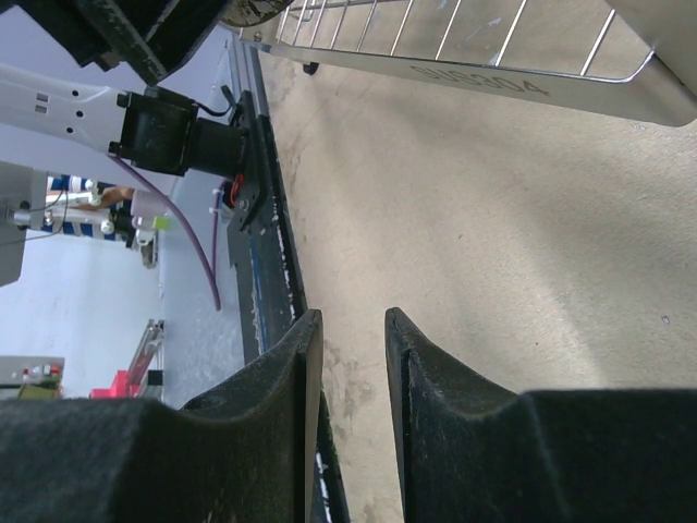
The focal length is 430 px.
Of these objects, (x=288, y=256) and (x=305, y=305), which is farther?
(x=288, y=256)

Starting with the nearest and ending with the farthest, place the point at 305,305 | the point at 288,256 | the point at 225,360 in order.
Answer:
the point at 305,305 < the point at 288,256 < the point at 225,360

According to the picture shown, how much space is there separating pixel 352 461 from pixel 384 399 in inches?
2.18

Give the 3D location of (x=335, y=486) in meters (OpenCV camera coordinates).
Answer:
(-0.014, 0.154, 0.298)

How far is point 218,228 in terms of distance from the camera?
0.610 metres

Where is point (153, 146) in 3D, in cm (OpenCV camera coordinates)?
(-21.6, -12.8, 45.1)

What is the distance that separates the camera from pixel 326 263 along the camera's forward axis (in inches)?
13.62

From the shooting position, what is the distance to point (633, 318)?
0.152 m

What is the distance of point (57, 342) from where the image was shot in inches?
102.22

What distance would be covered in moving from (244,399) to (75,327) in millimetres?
3139

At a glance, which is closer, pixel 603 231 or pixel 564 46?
pixel 603 231

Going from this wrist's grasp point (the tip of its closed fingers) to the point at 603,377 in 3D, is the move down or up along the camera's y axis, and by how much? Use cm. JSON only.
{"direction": "down", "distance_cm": 2.5}

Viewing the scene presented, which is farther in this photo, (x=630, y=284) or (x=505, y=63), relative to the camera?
(x=505, y=63)

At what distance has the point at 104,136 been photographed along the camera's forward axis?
424 mm

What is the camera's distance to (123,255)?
2926 millimetres

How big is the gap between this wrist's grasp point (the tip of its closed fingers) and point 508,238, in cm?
9.5

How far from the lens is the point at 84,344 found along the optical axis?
2642mm

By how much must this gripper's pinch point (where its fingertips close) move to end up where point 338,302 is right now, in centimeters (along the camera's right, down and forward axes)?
(-1.2, 1.1, 17.4)

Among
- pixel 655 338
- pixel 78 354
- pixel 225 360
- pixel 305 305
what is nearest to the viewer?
pixel 655 338

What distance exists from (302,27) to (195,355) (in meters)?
0.455

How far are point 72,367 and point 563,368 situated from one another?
3062 mm

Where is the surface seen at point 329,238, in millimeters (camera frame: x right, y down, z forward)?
(-21, -24, 348)

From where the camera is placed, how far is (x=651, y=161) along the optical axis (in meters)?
0.154

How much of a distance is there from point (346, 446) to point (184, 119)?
1.239 ft

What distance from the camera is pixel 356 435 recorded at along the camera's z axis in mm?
282

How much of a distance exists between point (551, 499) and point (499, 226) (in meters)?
0.190

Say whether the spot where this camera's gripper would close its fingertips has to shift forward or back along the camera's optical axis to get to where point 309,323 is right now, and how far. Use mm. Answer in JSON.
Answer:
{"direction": "back", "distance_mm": 24}
